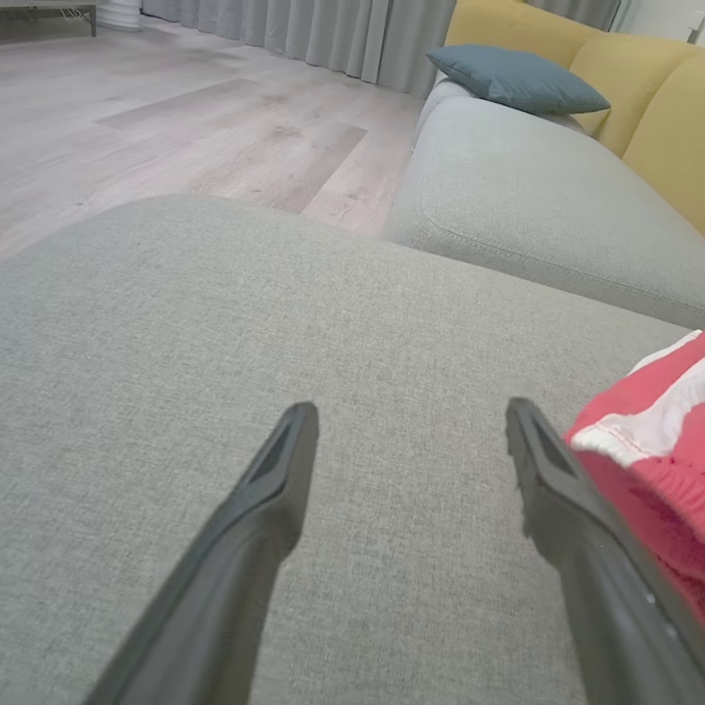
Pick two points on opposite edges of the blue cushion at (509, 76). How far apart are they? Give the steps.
Actual size ~ 66.2 cm
Edges: (429, 52), (610, 107)
Apparent size = sqrt((610 - 429)**2 + (107 - 52)**2) = 189 px
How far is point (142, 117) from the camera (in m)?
1.58
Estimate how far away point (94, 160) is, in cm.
123.4
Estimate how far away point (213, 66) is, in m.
2.43
